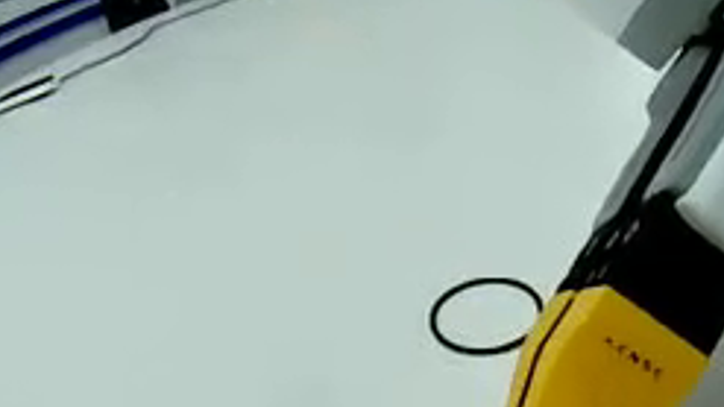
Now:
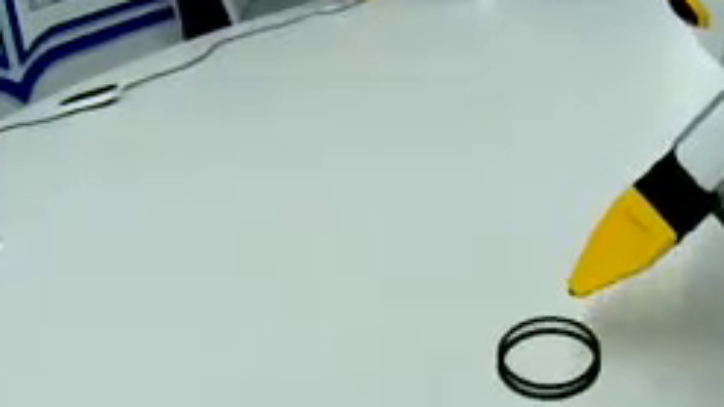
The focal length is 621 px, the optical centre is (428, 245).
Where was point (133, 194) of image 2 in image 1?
[66, 182]
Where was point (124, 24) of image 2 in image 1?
[66, 20]
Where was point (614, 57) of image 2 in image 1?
[552, 8]
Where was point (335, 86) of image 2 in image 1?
[269, 57]
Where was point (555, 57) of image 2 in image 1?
[492, 12]
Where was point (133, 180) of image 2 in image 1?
[66, 168]
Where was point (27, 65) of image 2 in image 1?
out of view
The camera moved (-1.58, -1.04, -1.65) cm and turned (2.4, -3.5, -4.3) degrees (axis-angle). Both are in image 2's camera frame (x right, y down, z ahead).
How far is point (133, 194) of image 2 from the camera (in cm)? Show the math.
Same point in image 1: (66, 182)
Lens distortion: too large to triangulate
Depth: about 47.5 cm
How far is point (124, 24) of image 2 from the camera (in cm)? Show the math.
Same point in image 1: (66, 20)
Lens distortion: too large to triangulate
Depth: about 220.7 cm
